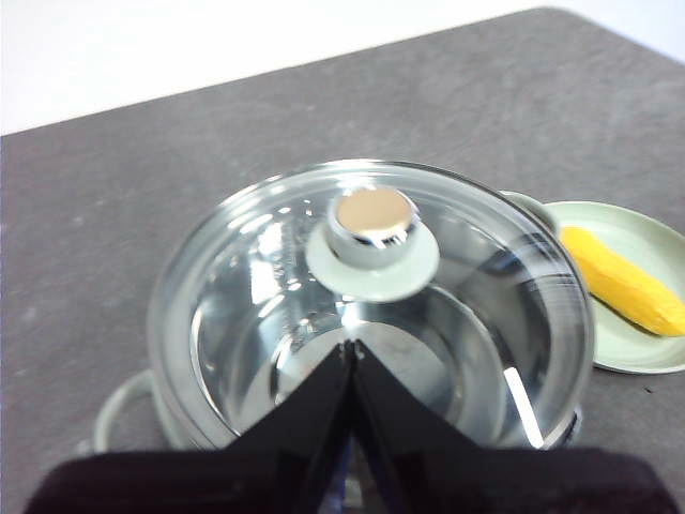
Could you estimate how far pixel <157, 409> is from the camera (cm)? Answer in a sentence.
The depth of pixel <157, 409> is 24.9 cm.

Could you estimate how far the lid seen at <514, 278> is from the camera (cm)? Answer in a sentence.
The depth of the lid seen at <514, 278> is 31.2 cm.

Could you estimate how far pixel <101, 388> is from the camera (cm)? Answer in a sentence.
The depth of pixel <101, 388> is 38.9 cm.

Could you estimate how far pixel <456, 407> is from the camera (cm)? Answer in a sentence.
The depth of pixel <456, 407> is 35.3 cm.

Could you estimate how far pixel <416, 498> is from the camera (cm)? Answer in a sentence.
The depth of pixel <416, 498> is 5.9 cm.

Could you estimate how far pixel <453, 104> is from the camera (cm)? Answer in a sentence.
The depth of pixel <453, 104> is 70.3 cm.

